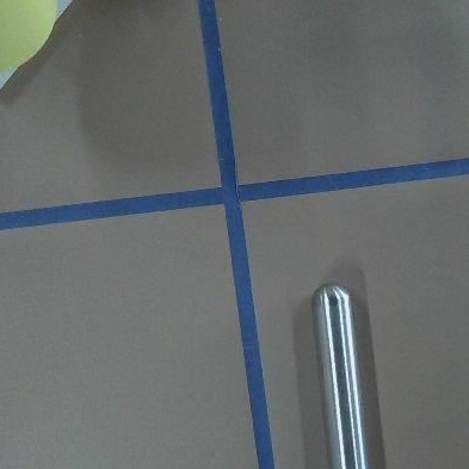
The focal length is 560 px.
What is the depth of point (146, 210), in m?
0.327
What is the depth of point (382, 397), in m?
0.344
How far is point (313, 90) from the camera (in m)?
0.328
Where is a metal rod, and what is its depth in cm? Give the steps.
Position in the image: (337, 345)
Edges: (327, 431), (363, 427)
Span in pixels = √((363 − 327)² + (431 − 427)²) = 36 px
Real span ≈ 2.2 cm
Depth = focal length × real span ÷ span in pixels = 560 × 2.2 ÷ 36 = 34.2 cm
